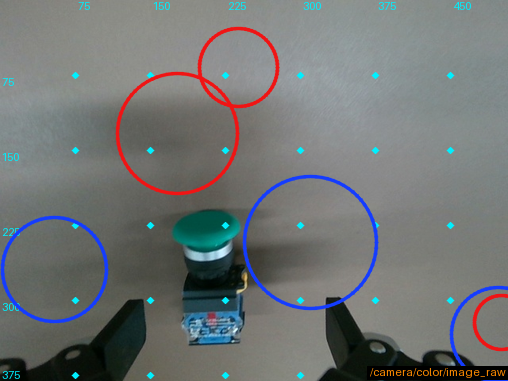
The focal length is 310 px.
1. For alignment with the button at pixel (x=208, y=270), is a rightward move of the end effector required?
no
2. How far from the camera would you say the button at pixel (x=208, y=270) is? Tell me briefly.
The button at pixel (x=208, y=270) sits 17 cm from the camera.
